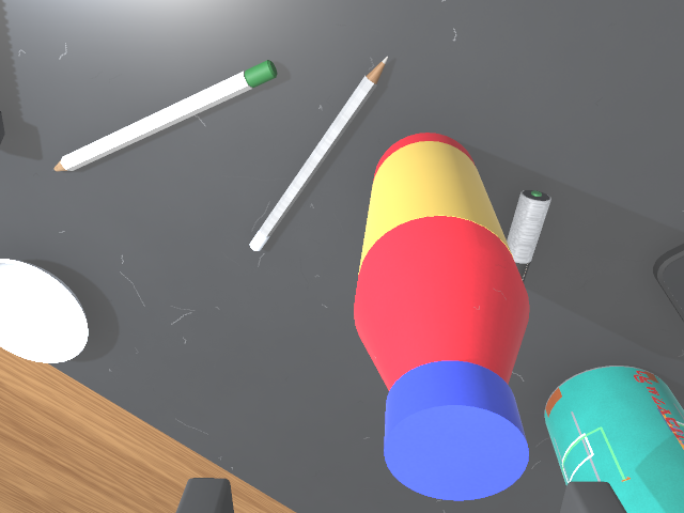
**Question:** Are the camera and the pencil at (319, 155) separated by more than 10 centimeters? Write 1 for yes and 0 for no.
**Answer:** 1

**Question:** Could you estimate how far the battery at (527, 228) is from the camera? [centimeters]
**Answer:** The battery at (527, 228) sits about 23.3 centimeters away.

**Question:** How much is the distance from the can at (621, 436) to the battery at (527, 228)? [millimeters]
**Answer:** They're about 117 millimeters apart.

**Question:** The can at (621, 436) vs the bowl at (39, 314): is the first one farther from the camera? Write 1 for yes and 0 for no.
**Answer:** 0

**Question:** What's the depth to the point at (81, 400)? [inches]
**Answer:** That's 50.2 inches.

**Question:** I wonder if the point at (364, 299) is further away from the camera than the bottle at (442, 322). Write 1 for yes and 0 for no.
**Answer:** 1

